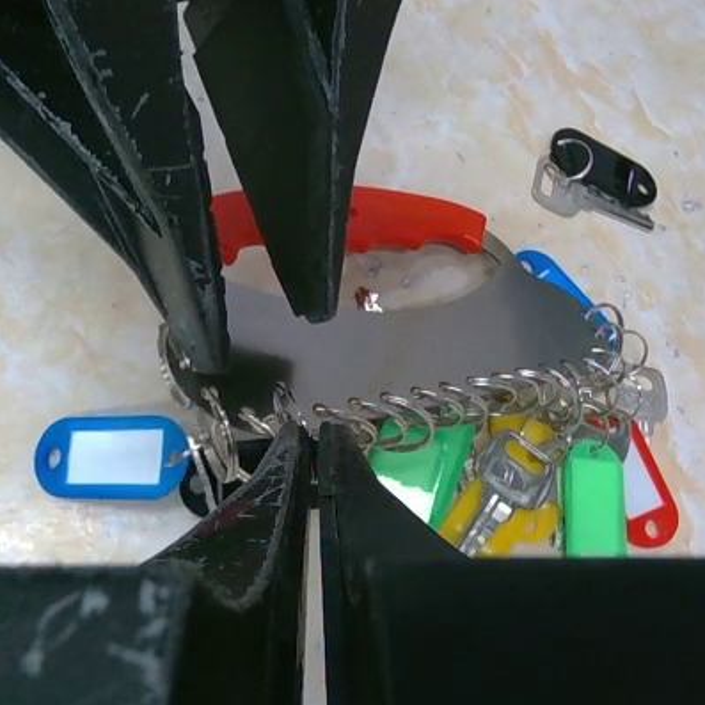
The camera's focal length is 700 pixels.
<question>Filling the blank in 'the red grip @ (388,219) is to the ___ of the blue-tagged key @ (87,455)', which word makes it true, left or right?</question>
<answer>right</answer>
<question>Dragging the mouse pointer from the red grip to the blue-tagged key @ (87,455) in this image, which way would it move, left or right?</question>
<answer>left</answer>
